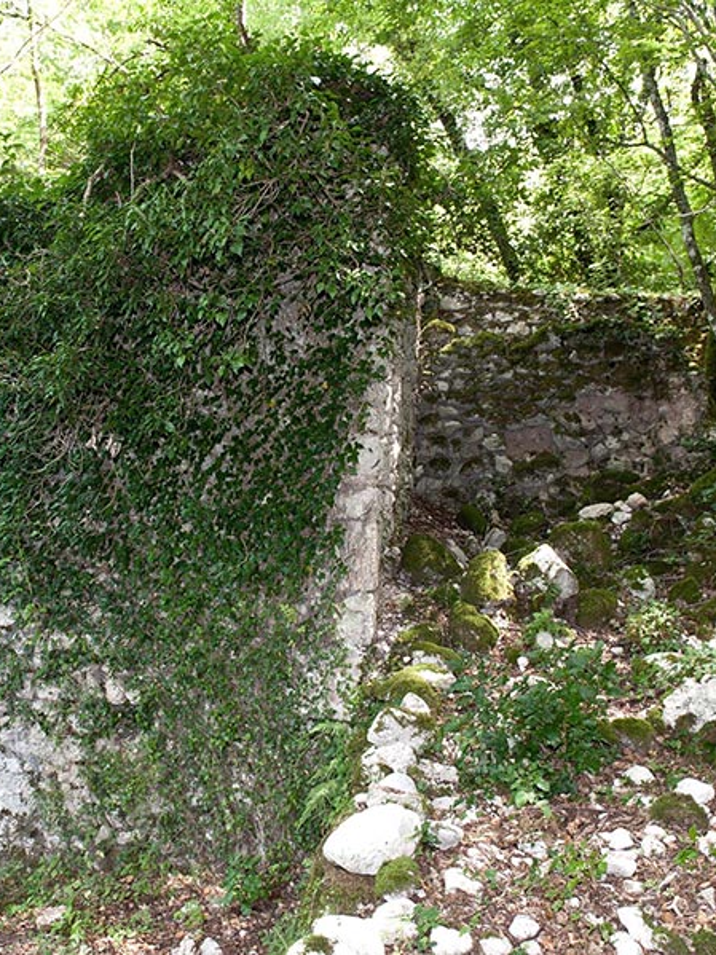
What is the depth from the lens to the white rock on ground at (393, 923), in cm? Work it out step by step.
Opposite edges: (391, 897), (391, 944)
Real size across the view ≈ 17.5 cm
Size in the image = 944 − 897 = 47 px
Focal length ≈ 840 px
Distance = focal length × real size ÷ size in the image = 840 × 17.5 ÷ 47 = 312.8 cm
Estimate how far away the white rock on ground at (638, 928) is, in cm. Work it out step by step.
Opposite edges: (624, 906), (649, 950)
Real size across the view ≈ 17.5 cm
Size in the image = √((649 − 624)² + (950 − 906)²) = 51 px
Distance = focal length × real size ÷ size in the image = 840 × 17.5 ÷ 51 = 288.2 cm
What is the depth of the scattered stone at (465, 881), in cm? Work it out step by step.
Opposite edges: (442, 880), (482, 886)
Real size across the view ≈ 15.5 cm
Size in the image = √((482 − 442)² + (886 − 880)²) = 40 px
Distance = focal length × real size ÷ size in the image = 840 × 15.5 ÷ 40 = 325.5 cm
